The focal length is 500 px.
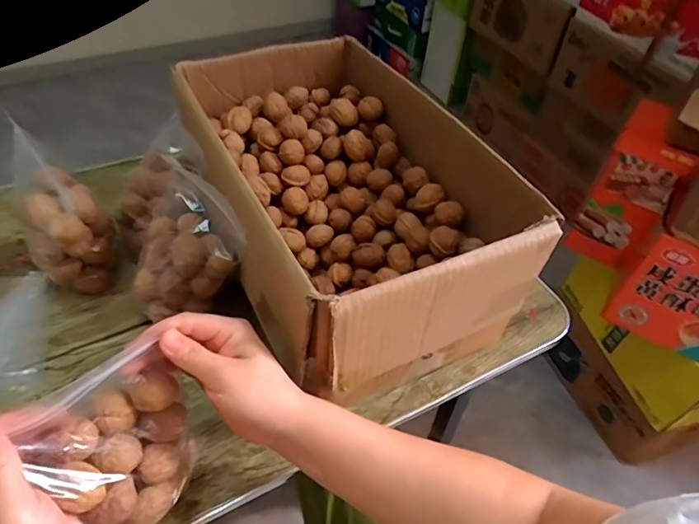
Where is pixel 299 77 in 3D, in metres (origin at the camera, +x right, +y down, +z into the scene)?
(-0.069, -0.254, 0.682)

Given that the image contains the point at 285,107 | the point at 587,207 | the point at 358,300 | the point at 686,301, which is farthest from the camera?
the point at 587,207

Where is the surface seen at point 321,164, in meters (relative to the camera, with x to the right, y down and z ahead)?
(-0.035, -0.125, 0.636)

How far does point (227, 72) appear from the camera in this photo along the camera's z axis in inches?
24.92

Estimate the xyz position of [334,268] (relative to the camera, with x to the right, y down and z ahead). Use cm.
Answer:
(-1.8, 0.7, 58.8)

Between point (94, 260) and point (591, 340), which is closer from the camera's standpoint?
point (94, 260)

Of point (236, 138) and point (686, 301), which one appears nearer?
point (236, 138)

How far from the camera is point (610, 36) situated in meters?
1.51

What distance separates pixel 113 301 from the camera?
574mm

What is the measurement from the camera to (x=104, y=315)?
0.56m

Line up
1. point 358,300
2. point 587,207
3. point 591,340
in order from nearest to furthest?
point 358,300 < point 587,207 < point 591,340

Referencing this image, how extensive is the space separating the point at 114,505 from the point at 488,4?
2217 mm

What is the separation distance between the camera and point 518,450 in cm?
120.4

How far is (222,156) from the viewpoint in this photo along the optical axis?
472 mm

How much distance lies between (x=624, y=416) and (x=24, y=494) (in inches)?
47.69

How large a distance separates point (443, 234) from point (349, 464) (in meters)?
0.27

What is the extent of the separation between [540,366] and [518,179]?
3.267 feet

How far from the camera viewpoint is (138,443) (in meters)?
0.37

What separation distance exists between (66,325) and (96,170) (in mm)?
278

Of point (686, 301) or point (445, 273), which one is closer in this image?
point (445, 273)

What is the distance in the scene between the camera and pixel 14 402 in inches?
19.00

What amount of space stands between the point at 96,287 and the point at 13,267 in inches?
4.73

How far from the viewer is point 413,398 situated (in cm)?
51.2
